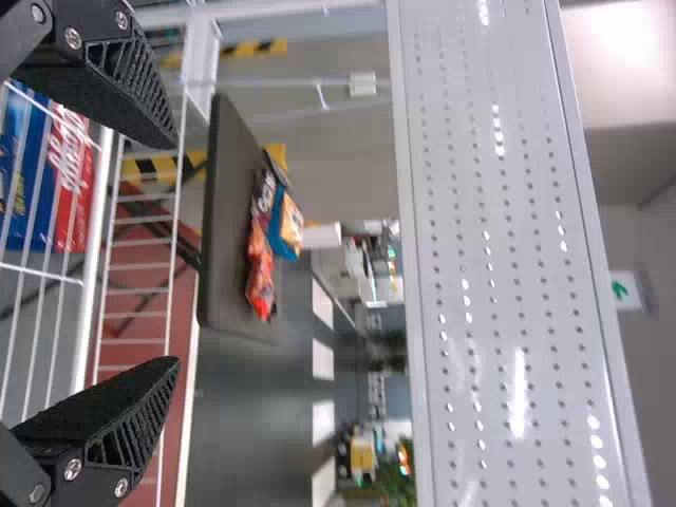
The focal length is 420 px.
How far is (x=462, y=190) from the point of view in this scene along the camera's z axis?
423mm

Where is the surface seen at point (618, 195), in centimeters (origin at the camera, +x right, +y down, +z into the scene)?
(147.0, -29.5, 220.0)

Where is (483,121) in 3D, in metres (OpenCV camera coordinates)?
(0.148, -0.136, 0.437)

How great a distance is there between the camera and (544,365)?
1.228 ft

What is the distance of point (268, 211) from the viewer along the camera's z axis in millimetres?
1579

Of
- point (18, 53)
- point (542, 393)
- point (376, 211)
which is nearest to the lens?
point (18, 53)

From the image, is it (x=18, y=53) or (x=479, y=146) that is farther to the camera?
(x=479, y=146)

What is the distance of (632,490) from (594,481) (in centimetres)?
2.9

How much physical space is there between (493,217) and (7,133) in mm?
489

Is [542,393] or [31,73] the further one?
[542,393]

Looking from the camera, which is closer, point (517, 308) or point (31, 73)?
point (31, 73)

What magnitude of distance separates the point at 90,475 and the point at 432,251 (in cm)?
34.8

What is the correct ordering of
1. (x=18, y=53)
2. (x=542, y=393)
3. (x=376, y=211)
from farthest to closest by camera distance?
(x=376, y=211) → (x=542, y=393) → (x=18, y=53)

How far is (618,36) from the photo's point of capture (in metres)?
1.74

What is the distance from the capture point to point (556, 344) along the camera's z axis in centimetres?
37.7

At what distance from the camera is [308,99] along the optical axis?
1924mm

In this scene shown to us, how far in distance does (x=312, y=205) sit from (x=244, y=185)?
861 millimetres

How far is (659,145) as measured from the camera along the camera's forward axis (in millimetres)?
1744

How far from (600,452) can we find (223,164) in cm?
121.3

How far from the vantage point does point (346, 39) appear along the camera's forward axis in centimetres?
199.3

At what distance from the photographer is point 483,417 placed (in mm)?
370

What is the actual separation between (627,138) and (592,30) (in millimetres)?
499

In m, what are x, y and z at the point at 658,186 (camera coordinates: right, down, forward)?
(1.593, -0.327, 2.079)
